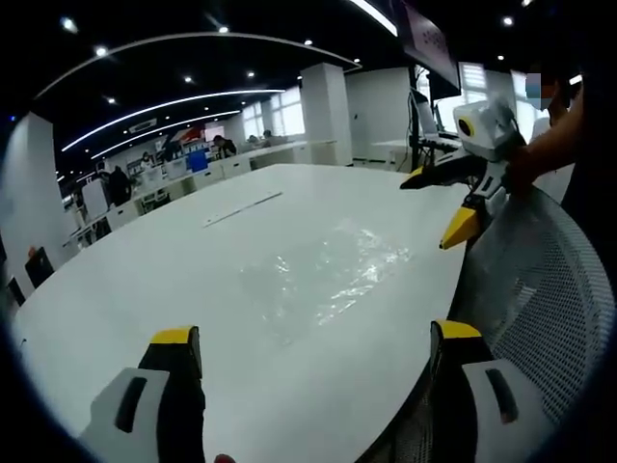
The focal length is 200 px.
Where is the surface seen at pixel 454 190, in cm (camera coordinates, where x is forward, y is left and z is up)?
(59.0, -50.1, 14.9)

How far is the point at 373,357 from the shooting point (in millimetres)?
178

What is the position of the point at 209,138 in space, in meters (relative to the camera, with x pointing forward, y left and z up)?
(5.954, 3.652, 3.300)

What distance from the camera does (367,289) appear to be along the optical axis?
269 mm

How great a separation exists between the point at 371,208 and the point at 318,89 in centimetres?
484.4

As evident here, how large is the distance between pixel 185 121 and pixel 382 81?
626.6 centimetres

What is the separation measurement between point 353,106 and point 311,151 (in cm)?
245.5

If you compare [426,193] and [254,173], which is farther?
[254,173]

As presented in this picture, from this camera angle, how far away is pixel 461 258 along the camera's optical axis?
0.942 ft

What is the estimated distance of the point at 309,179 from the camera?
844mm

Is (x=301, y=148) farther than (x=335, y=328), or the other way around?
(x=301, y=148)

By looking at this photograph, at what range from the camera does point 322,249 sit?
1.219 ft

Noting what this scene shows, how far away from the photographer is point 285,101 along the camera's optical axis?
5267 millimetres

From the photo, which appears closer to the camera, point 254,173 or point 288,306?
point 288,306

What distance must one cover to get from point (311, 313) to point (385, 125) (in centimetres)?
539.6

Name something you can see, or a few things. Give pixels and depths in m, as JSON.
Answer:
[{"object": "zip bag", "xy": [323, 270], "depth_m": 0.318}, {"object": "white table", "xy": [193, 279], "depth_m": 0.326}]

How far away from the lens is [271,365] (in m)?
0.182

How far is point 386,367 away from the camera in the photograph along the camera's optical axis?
164mm
